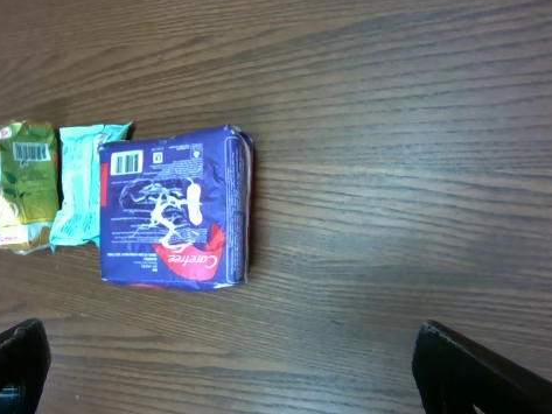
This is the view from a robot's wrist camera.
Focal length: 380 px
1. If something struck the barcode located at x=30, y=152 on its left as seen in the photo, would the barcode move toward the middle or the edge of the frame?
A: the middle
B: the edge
A
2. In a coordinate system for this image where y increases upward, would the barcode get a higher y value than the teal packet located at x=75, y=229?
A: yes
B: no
A
